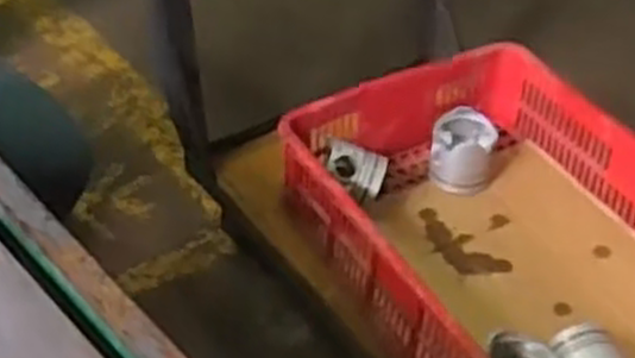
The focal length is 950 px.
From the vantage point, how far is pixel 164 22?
126.9 centimetres

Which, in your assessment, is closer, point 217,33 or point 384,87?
point 384,87

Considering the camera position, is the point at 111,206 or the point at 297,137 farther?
the point at 111,206

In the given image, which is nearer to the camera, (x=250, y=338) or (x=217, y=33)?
(x=250, y=338)

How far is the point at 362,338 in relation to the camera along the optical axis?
48.15 inches

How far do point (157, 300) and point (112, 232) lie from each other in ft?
0.604

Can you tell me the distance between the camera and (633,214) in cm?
128.9

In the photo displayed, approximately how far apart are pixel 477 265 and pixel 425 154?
0.202 metres

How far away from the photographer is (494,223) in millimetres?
1336

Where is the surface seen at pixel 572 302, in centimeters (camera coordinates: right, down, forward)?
(33.2, 16.1, 125.2)

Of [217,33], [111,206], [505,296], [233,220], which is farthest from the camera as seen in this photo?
[217,33]

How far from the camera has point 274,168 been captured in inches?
52.80

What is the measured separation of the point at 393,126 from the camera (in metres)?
1.376

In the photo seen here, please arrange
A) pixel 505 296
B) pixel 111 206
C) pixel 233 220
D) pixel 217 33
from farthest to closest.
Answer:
pixel 217 33
pixel 111 206
pixel 233 220
pixel 505 296

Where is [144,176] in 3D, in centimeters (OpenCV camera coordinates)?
(-29.5, -0.4, 161.3)

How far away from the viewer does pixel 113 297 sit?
1.821 feet

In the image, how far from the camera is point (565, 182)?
4.485 feet

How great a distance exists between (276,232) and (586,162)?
449 millimetres

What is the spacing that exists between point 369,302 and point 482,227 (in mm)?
221

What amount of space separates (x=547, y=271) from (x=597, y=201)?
0.135m

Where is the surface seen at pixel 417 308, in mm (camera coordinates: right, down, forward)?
(116, 150, 1104)

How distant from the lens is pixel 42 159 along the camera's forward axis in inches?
42.03

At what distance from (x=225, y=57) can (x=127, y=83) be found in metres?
0.211
